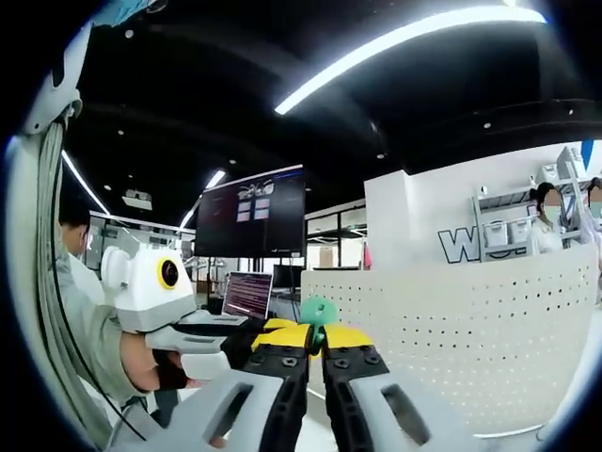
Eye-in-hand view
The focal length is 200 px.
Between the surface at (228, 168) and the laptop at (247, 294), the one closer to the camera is the laptop at (247, 294).
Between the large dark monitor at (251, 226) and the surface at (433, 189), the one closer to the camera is the large dark monitor at (251, 226).
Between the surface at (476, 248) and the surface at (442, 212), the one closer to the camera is the surface at (476, 248).
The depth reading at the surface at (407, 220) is 2.50 metres.
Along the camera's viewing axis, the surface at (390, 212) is 2.73 metres out.
